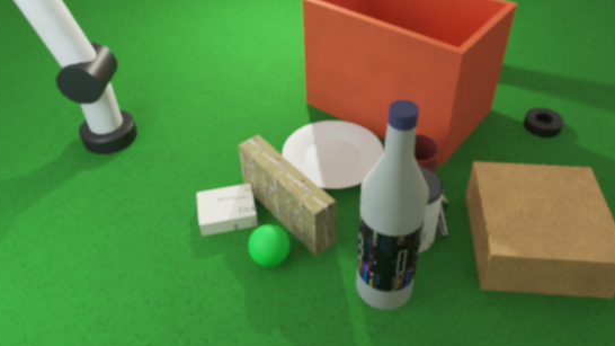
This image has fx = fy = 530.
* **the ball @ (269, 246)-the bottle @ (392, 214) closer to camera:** The bottle
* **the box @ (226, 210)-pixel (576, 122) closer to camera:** The box @ (226, 210)
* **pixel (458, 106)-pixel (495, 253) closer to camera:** Pixel (495, 253)
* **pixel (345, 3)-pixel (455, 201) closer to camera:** Pixel (455, 201)
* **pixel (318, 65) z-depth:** 951 millimeters
